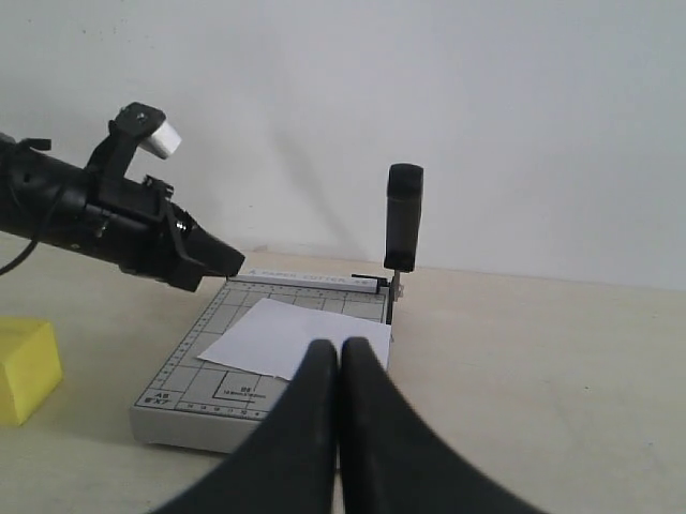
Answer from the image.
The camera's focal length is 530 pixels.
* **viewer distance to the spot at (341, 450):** 10 cm
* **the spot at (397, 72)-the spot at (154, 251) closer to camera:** The spot at (154, 251)
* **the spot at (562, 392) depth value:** 47 cm
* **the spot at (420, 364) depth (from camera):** 51 cm
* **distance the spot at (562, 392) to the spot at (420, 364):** 13 cm
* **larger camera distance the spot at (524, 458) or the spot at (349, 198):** The spot at (349, 198)
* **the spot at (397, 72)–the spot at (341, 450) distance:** 57 cm
